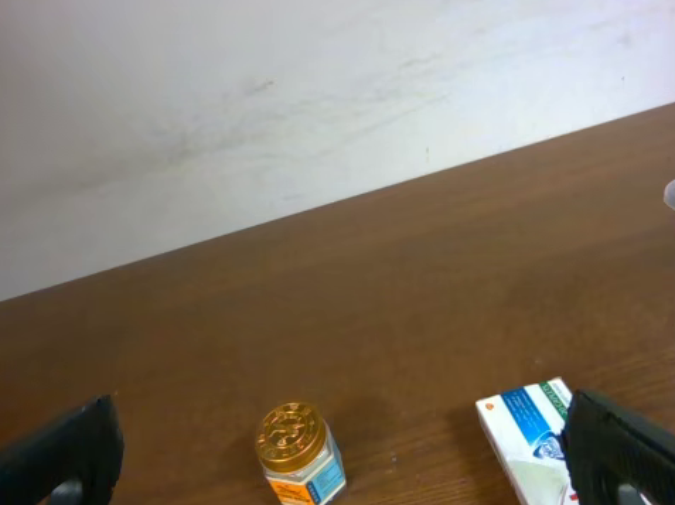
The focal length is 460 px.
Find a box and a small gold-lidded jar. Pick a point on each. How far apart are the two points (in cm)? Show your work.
Box: at (522, 415), depth ≈ 24.5 cm
Small gold-lidded jar: at (299, 457), depth ≈ 23.5 cm
Difference across the image ≈ 12.0 cm
Depth difference = 24.5 - 23.5 = 1.0 cm
Straight-line distance = sqrt(difference across the image^2 + depth difference^2) = sqrt(12.0^2 + 1.0^2) = 12.0 cm
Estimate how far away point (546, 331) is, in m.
0.327
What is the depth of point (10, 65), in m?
0.509
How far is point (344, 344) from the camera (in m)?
0.375
